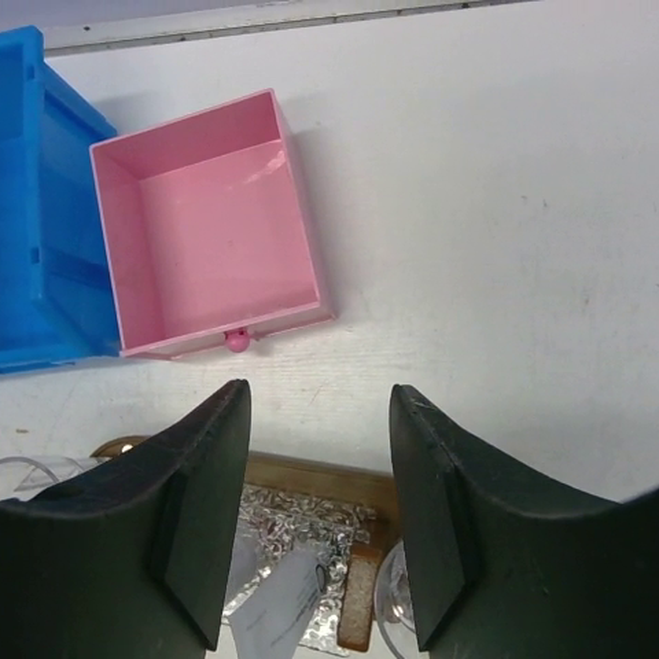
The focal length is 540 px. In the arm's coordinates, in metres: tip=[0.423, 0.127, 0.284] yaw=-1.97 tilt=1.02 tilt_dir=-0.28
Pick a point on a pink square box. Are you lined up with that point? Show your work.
Pink square box: at (213, 260)
Going straight down, the gripper lands at: (387, 401)
Error right in the picture ≈ -0.145 m
Error up in the picture ≈ 0.117 m
Picture right, in the arm's axes = (cos(yaw), sin(yaw)) = (cos(-1.97), sin(-1.97)) = (-0.389, -0.921)
Picture up, in the arm's axes = (-sin(yaw), cos(yaw)) = (0.921, -0.389)
Move = error right * picture right + error up * picture up = -0.145 * (-0.389, -0.921) + 0.117 * (0.921, -0.389) = (0.164, 0.088) m
Goal = tip + move = (0.423, 0.127) + (0.164, 0.088) = (0.587, 0.215) m
Distance to move = sqrt(0.164^2 + 0.088^2) = 0.186 m
Lined up (within 0.02 m)? 0.186 >= 0.02, so no
